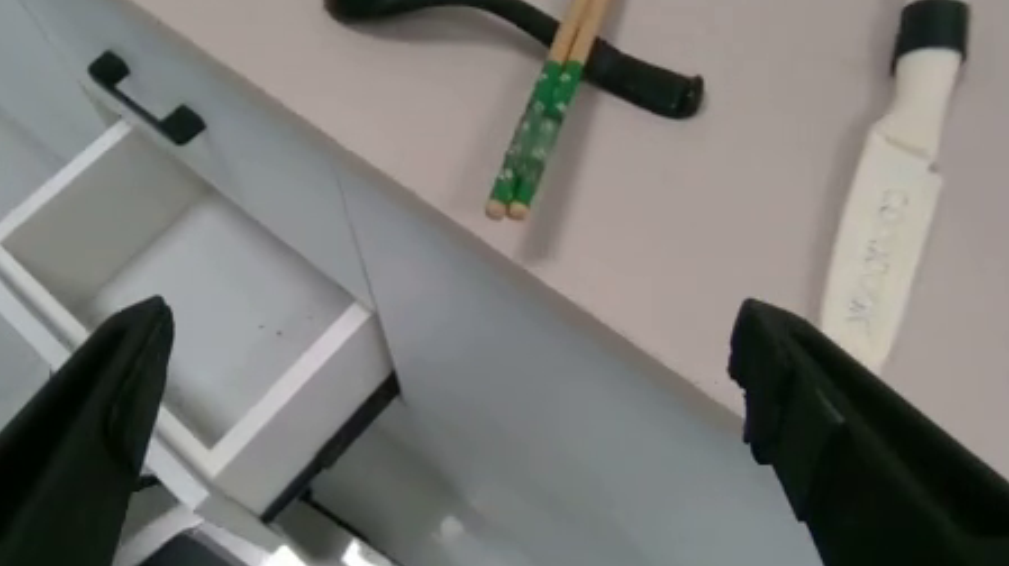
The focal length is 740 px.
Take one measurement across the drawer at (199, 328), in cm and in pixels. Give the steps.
Real size ≈ 35.4 cm
Opposite edges: (30, 197), (343, 439)
Size in pixels = sqrt((343 - 30)^2 + (439 - 197)^2) = 396 px
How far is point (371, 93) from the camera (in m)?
0.275
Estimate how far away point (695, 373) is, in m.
0.223
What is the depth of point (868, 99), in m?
0.249
